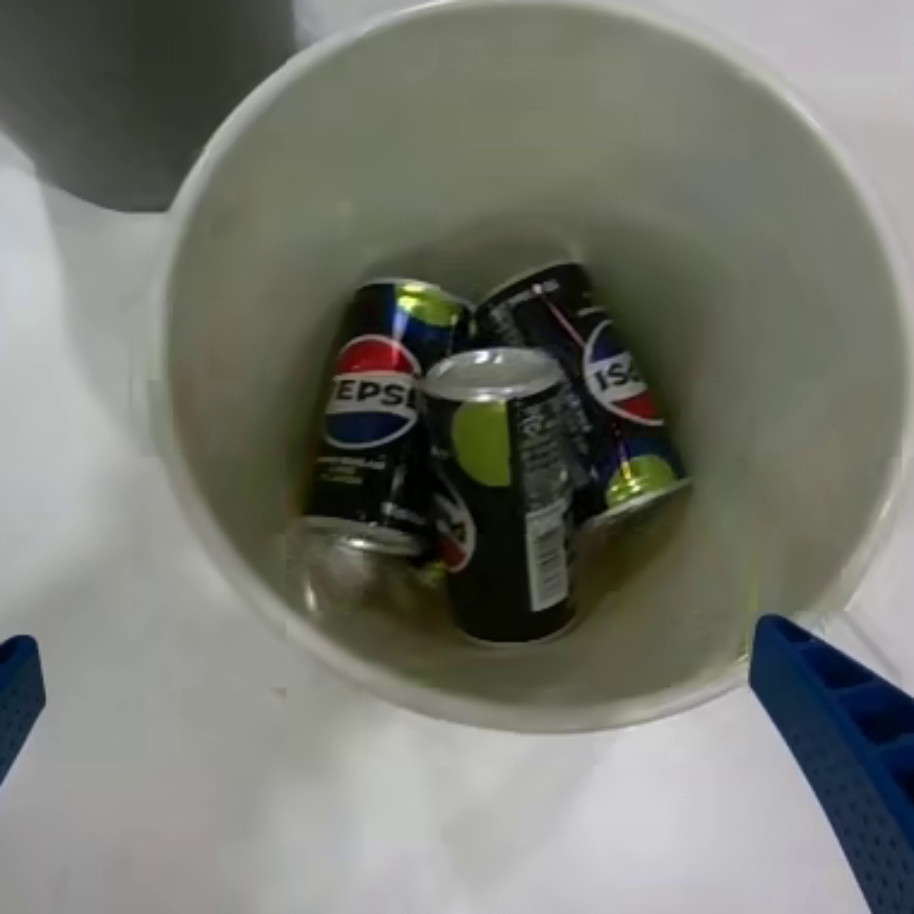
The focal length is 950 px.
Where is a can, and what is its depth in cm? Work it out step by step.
Position in the image: (503, 520)
Endpoints: (436, 501), (568, 491)
Span in pixels = √((568 − 436)² + (501 − 491)²) = 132 px
Physical span ≈ 4.7 cm
Distance = focal length × physical span ÷ span in pixels = 950 × 4.7 ÷ 132 = 33.8 cm
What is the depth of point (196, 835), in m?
0.427
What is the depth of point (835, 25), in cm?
53.8
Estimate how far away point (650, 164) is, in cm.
32.9
